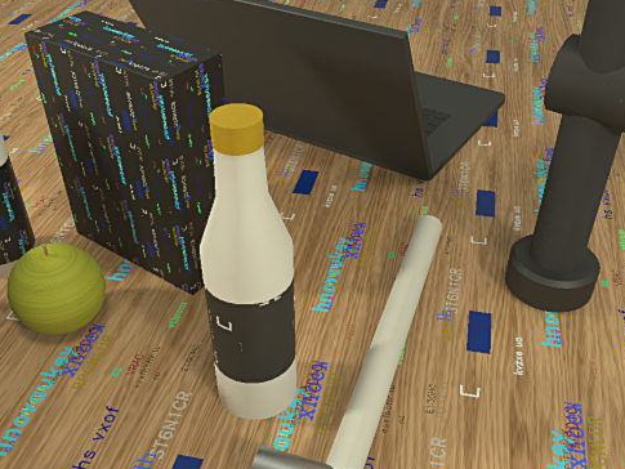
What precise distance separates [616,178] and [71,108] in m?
0.564

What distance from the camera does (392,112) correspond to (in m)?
0.681

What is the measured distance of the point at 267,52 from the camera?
0.703 m

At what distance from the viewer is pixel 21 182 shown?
0.763 m

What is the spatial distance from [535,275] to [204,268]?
292 mm

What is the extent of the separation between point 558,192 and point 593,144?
0.050 m

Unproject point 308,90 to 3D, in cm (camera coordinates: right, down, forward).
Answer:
(-0.4, -14.9, 72.6)

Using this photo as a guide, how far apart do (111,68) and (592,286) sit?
0.424 metres

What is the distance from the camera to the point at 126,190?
1.940 feet

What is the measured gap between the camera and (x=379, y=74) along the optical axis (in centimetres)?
63.7

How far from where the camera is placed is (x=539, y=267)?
1.937 ft

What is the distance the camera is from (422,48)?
41.41 inches

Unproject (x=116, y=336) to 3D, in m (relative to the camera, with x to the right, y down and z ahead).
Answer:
(-0.162, 0.085, 0.575)

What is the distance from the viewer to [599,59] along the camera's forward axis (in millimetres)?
476

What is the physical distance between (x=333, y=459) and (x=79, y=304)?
0.774 feet

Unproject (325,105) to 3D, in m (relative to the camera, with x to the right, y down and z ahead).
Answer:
(0.013, -0.135, 0.733)

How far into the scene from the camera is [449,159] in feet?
2.583
